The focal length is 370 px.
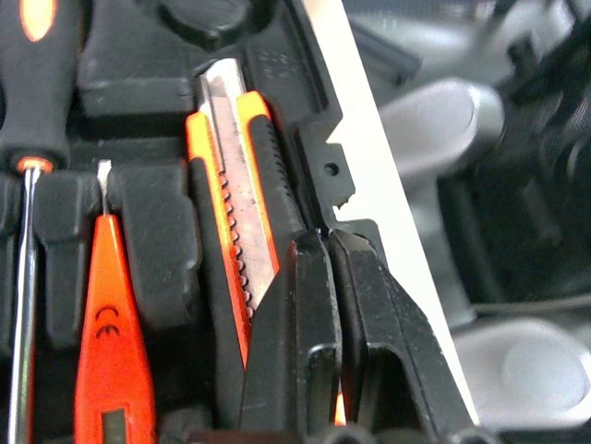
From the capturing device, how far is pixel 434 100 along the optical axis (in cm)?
34.2

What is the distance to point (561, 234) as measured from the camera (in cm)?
30.0

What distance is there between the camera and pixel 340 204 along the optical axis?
0.113 metres

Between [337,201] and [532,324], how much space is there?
0.260 m

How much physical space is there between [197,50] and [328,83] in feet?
0.162

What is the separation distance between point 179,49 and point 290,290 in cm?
10.2

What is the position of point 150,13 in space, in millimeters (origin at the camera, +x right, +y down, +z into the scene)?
(-52, -75, 130)

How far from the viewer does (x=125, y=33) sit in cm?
12.3

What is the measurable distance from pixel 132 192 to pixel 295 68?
0.238 ft

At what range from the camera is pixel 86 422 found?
8.4 cm

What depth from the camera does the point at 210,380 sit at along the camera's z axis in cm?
9.9

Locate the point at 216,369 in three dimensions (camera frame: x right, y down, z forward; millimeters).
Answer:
(-21, 40, 100)

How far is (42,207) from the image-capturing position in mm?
97

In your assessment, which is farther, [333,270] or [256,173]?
[256,173]

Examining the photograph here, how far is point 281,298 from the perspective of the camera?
0.069 meters

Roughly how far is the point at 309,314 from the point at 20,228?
8.4cm

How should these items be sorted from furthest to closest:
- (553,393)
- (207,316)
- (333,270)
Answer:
(553,393)
(207,316)
(333,270)

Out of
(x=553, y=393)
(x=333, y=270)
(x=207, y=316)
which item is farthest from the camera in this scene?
(x=553, y=393)

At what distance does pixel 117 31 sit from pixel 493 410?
1.143 feet

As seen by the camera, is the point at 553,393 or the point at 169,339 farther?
the point at 553,393

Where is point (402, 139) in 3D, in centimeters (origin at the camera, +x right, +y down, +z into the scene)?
(10.4, -8.2, 35.5)

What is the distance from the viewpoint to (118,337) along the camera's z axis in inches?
3.62
